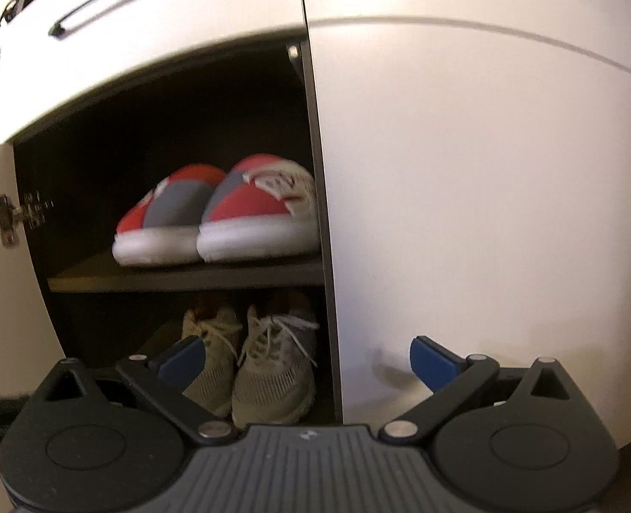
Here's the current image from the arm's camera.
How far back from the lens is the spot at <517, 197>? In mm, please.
208
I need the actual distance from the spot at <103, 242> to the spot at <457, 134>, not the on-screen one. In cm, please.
44.3
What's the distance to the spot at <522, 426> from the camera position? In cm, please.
5.1
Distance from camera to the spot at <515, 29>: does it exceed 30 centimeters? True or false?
false
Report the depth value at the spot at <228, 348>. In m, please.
0.401
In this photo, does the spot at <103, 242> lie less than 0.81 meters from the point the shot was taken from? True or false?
true
